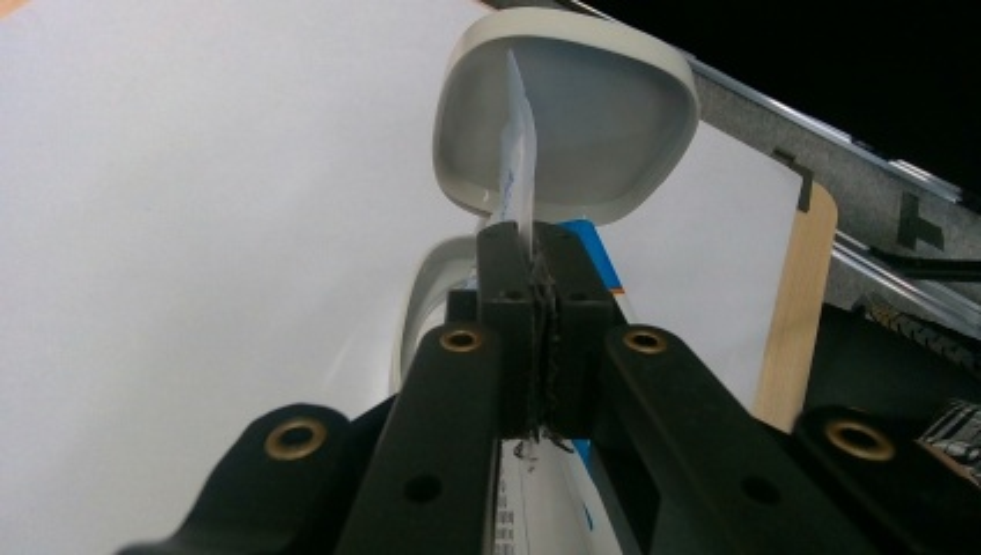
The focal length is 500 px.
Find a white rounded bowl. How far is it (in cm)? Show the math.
Location: (602, 114)
Edges: (438, 106), (698, 126)
Span in pixels = sqrt((698 - 438)^2 + (126 - 106)^2) = 261 px
Physical span: about 7.4 cm
Distance from the camera = focal length * physical span / span in pixels = 500 * 7.4 / 261 = 14.2 cm
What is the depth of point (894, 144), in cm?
135.2
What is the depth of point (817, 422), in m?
0.065
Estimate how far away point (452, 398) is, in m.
0.066
